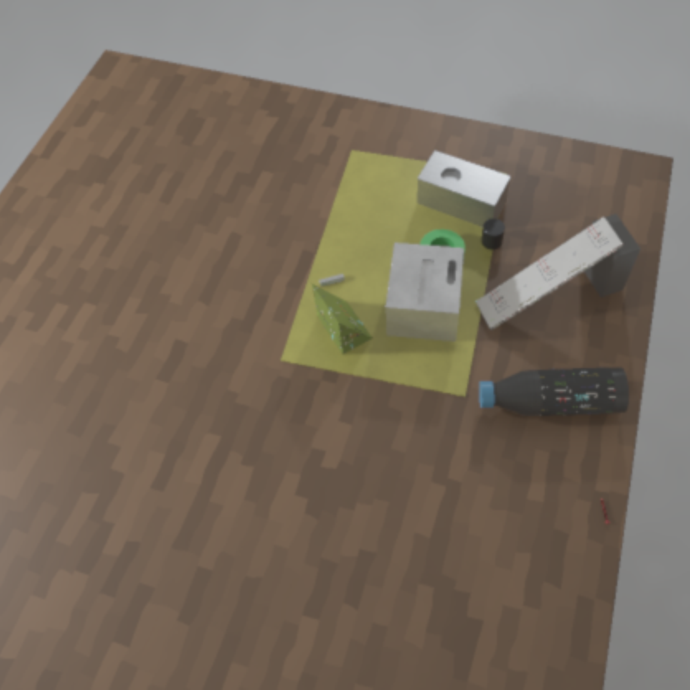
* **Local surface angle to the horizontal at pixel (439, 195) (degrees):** 89 deg
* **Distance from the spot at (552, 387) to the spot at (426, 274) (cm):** 20 cm
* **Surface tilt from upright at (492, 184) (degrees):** 89 deg
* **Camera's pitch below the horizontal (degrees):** 60 deg
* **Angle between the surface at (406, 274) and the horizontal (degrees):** 0 deg
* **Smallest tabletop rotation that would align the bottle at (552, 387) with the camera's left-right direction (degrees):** 0 deg
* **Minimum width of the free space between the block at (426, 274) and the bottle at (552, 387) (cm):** 7 cm
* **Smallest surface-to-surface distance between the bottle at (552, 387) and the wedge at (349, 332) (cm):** 15 cm
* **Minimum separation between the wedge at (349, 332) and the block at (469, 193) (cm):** 18 cm
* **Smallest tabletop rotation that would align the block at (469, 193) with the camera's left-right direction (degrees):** 28 deg
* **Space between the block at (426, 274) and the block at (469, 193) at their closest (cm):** 9 cm
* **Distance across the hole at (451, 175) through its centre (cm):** 3 cm
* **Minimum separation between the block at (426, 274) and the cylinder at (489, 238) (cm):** 6 cm
